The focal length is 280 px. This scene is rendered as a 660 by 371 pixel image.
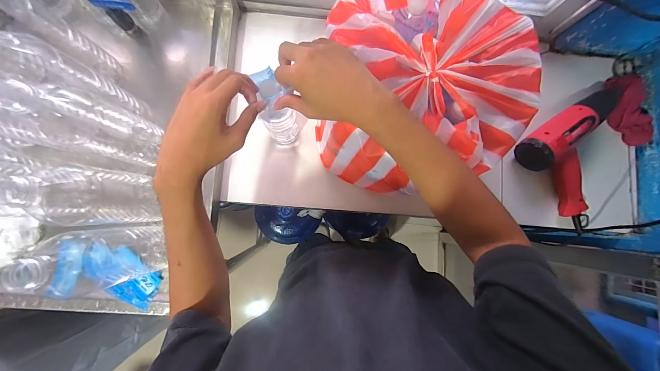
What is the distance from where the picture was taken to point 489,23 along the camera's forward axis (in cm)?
42.0

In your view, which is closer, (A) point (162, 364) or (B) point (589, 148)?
(A) point (162, 364)

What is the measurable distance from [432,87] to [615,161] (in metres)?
0.59

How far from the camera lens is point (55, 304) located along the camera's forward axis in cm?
49.4

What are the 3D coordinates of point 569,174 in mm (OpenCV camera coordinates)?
(498, -23, 580)

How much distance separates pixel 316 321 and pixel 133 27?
64.6 centimetres

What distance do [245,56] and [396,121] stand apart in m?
0.46

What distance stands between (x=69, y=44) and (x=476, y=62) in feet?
2.18

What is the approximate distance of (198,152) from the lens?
30.5 centimetres

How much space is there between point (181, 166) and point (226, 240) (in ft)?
3.83

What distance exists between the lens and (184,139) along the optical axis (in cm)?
29.8

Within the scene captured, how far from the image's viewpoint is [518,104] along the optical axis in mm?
396

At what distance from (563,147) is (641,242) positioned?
302 millimetres

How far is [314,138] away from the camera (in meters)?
0.60

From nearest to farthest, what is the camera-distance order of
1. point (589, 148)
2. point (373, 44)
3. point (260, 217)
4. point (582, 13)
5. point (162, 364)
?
point (162, 364) < point (373, 44) < point (582, 13) < point (589, 148) < point (260, 217)

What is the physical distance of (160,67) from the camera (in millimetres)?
676

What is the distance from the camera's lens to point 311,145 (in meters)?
0.59

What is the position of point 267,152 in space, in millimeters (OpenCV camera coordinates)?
(-132, -70, 592)

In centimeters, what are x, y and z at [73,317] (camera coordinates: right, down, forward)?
(-70.1, 36.0, 76.0)

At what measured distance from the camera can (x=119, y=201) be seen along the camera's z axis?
562 millimetres

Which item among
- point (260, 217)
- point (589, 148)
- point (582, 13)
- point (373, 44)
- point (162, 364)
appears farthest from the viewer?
point (260, 217)

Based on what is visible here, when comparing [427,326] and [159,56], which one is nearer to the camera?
[427,326]

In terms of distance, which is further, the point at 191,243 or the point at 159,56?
the point at 159,56
